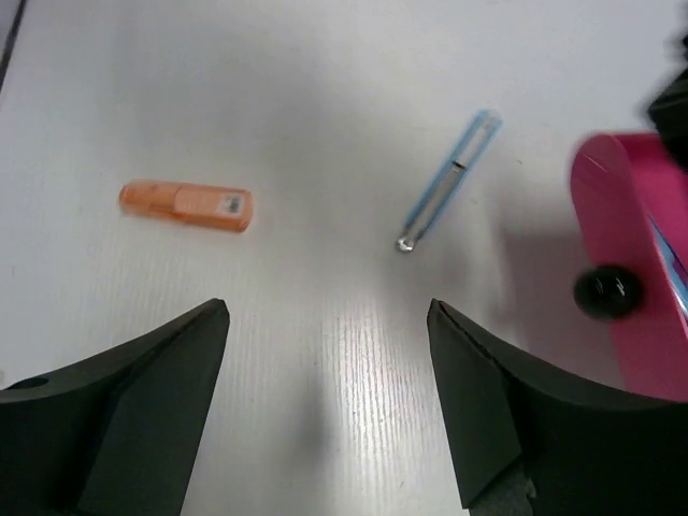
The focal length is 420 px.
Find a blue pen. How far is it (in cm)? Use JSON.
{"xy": [481, 131], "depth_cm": 33.8}
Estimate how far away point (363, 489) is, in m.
0.244
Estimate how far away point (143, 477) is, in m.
0.089
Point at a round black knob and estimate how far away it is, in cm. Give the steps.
Position in the image: (607, 292)
Edge pixels: (608, 266), (608, 318)
Apparent size = 318 - 266 = 52 px
Physical size ~ 2.7 cm
Distance = focal length * physical size / apparent size = 420 * 2.7 / 52 = 21.8 cm
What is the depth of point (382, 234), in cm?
29.7
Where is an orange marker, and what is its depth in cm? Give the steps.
Position in the image: (213, 206)
Edge pixels: (121, 189), (252, 212)
Apparent size = sqrt((252 - 121)**2 + (212 - 189)**2) = 133 px
Physical size ~ 8.6 cm
Distance = focal length * physical size / apparent size = 420 * 8.6 / 133 = 27.2 cm
